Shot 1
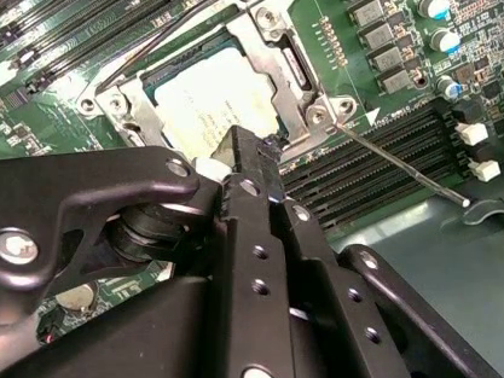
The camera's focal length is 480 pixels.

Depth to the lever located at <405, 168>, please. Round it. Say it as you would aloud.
twenty-two centimetres
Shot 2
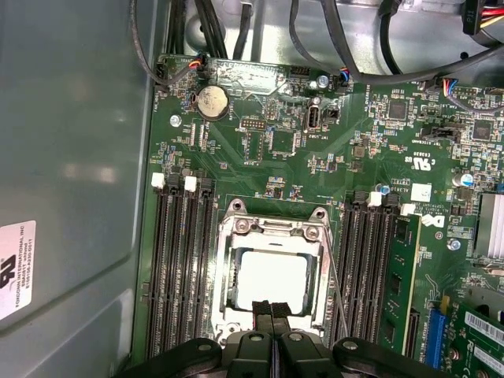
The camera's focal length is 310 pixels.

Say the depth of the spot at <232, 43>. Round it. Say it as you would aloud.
twenty-two centimetres
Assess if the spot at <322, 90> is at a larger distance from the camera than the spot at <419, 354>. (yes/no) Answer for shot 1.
yes
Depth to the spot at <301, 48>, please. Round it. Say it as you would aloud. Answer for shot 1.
nineteen centimetres
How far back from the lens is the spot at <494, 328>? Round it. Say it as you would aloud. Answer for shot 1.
eighteen centimetres
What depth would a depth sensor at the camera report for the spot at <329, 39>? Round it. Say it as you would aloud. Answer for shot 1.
nineteen centimetres
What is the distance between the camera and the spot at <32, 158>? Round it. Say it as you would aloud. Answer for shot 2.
ten centimetres
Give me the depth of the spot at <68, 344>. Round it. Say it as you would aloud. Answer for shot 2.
fourteen centimetres
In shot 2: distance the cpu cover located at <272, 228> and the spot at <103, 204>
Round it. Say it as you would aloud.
ten centimetres
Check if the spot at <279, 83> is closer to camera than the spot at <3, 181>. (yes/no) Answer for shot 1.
no
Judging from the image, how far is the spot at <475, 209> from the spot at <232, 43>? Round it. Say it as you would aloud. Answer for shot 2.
twenty centimetres
